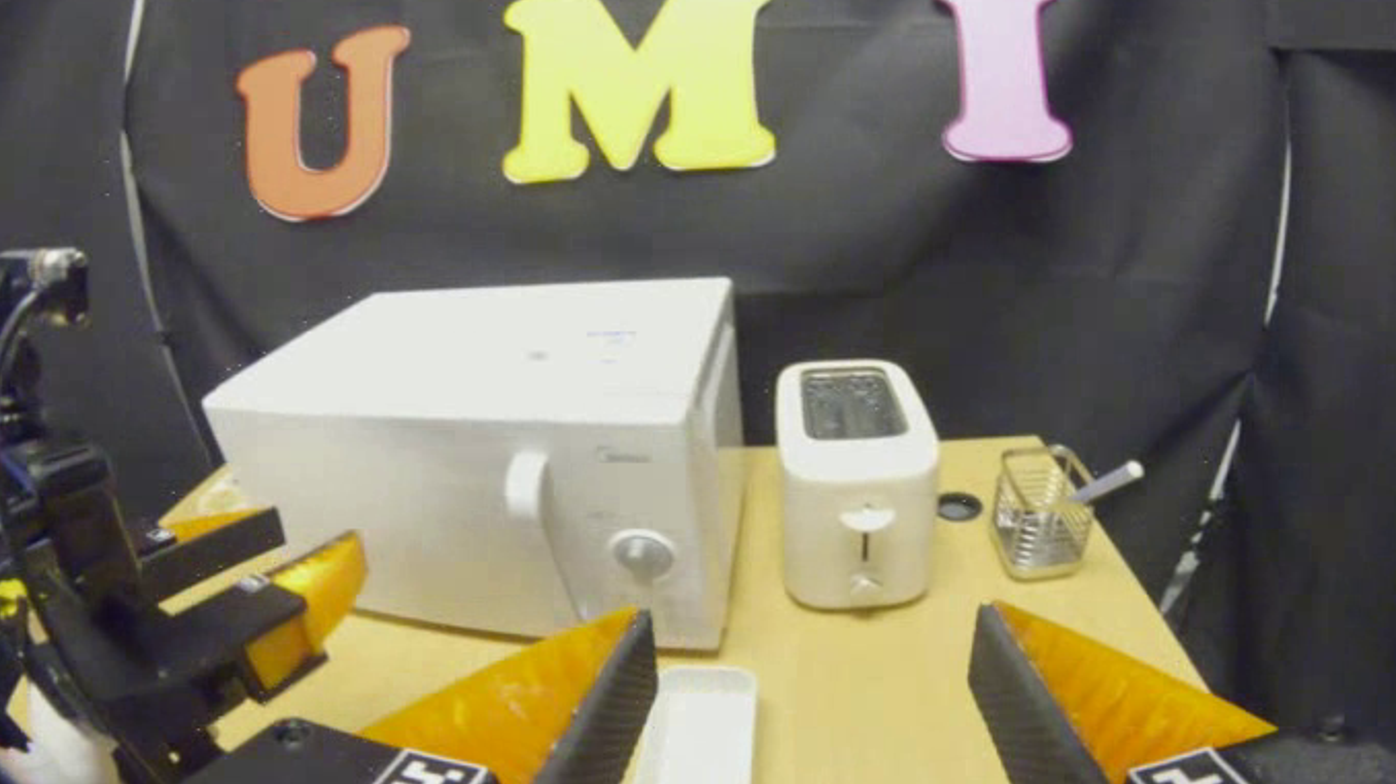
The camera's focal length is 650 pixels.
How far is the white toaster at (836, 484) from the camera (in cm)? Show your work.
Physical size ≈ 11.5 cm
Edge pixels: (783, 484), (935, 484)
Size in the image = 935 − 783 = 152 px
Distance from the camera = focal length × physical size / size in the image = 650 × 11.5 / 152 = 49.2 cm
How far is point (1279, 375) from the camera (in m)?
0.780
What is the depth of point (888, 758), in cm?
36.9
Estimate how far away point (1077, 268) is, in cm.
82.8
